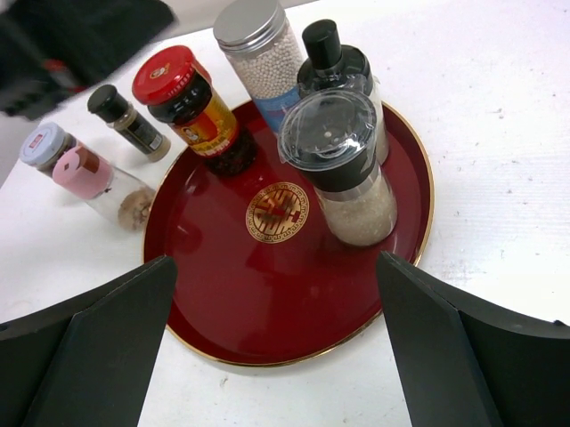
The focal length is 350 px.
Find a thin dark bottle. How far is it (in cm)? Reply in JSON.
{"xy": [129, 120], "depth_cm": 42.3}
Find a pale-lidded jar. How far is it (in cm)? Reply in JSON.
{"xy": [43, 146], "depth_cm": 42.2}
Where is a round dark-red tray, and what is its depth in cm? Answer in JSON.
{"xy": [267, 294], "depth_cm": 32.4}
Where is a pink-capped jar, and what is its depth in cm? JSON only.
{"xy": [89, 175], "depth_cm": 35.5}
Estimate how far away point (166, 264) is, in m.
0.138
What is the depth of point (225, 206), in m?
0.391
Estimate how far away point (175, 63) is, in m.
0.307
